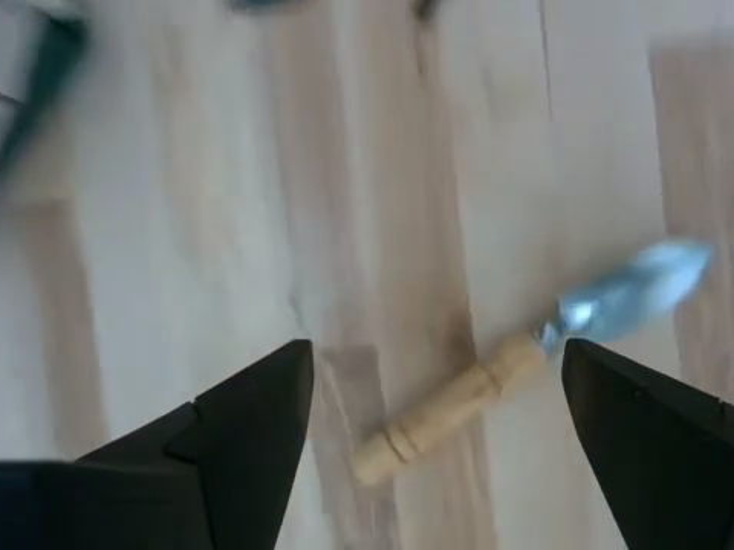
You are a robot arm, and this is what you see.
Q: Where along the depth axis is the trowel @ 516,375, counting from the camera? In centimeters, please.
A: 22.7 centimeters.
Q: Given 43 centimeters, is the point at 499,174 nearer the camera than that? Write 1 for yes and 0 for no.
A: 1
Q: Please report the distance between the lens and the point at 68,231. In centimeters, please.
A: 25.8 centimeters.
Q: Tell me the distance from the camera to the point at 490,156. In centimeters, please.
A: 23.3 centimeters.
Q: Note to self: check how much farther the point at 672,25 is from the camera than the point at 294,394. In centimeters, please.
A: 13.0 centimeters.
